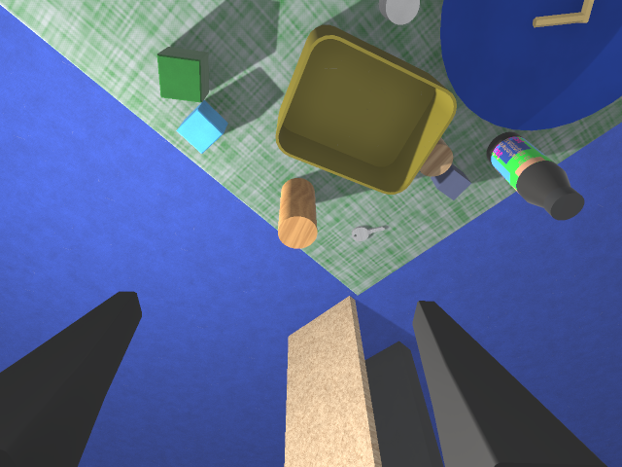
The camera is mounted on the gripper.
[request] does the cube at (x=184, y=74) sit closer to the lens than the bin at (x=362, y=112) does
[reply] Yes
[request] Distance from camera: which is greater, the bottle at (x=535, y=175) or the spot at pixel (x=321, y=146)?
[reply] My answer is the spot at pixel (x=321, y=146).
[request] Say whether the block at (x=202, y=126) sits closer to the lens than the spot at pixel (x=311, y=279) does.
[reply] Yes
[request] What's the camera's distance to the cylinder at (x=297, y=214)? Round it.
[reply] Roughly 42 centimeters.
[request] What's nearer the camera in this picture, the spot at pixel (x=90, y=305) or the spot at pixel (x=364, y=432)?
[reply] It looks like the spot at pixel (x=364, y=432) is nearer.
